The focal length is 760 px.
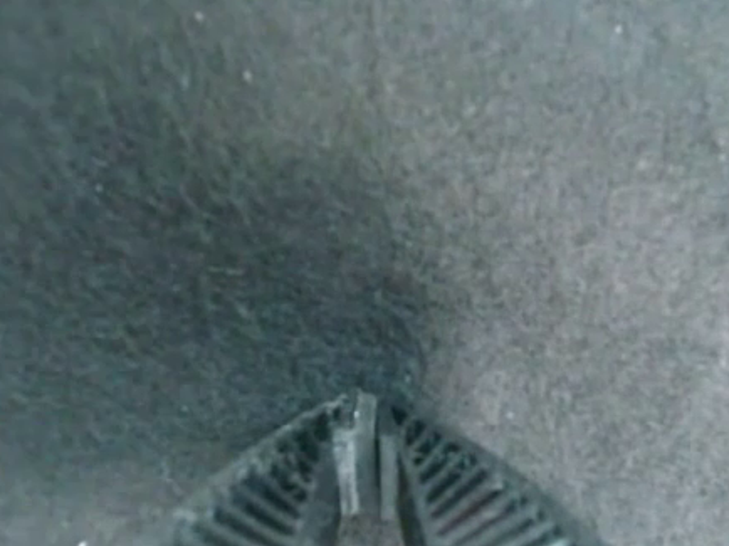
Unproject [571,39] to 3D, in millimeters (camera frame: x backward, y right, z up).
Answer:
(-102, 28, 32)

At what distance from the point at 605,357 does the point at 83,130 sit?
83mm

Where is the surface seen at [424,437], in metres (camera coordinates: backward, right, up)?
(-0.111, 0.009, -0.024)

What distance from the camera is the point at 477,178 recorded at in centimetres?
10.8

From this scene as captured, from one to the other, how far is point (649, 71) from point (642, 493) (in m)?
0.064

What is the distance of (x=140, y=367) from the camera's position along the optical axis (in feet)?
0.393

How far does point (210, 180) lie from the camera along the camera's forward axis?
11.3 cm

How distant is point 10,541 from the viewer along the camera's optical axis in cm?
12.7

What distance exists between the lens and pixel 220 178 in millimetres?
113

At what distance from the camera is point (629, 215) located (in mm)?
106

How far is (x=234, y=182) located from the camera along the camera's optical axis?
11.3 centimetres

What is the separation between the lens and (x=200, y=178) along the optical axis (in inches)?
4.46

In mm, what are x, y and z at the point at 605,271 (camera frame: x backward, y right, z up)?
(-109, 35, 0)

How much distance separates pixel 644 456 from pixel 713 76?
5.7 cm

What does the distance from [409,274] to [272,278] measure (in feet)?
0.067

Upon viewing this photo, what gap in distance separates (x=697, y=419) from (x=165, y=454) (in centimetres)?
8.3

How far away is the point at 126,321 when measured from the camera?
11.9cm

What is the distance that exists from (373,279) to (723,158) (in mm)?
53
